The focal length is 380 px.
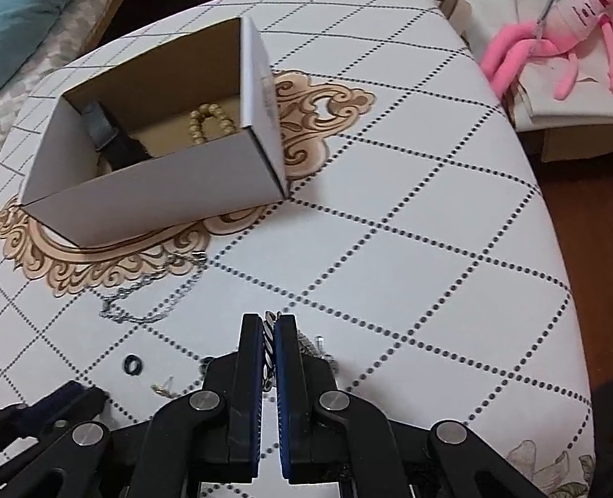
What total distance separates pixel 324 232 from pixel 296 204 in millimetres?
27

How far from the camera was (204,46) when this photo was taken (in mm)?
239

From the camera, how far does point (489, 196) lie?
20.4cm

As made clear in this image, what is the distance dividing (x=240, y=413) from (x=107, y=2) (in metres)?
0.905

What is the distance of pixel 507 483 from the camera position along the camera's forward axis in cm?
5.2

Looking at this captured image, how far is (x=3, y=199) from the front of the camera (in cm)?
32.2

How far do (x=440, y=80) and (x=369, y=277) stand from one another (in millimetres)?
160

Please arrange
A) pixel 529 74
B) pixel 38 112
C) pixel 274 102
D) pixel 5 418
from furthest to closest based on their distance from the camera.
pixel 529 74, pixel 38 112, pixel 274 102, pixel 5 418

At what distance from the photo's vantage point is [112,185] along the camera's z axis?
19.6 centimetres

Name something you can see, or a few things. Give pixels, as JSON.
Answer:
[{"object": "silver chain bracelet", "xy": [269, 349]}]

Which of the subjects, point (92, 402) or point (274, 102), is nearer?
point (92, 402)

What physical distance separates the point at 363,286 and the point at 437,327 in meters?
0.046

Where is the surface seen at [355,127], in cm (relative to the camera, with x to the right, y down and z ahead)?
(3.5, -8.2, 24.6)

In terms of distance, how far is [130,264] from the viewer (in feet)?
0.795

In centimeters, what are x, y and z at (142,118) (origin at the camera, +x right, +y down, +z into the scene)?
(-13.9, -11.1, 28.7)

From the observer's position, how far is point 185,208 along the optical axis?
0.753 ft

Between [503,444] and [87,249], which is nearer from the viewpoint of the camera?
[503,444]

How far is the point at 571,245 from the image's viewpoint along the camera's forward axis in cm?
57.6
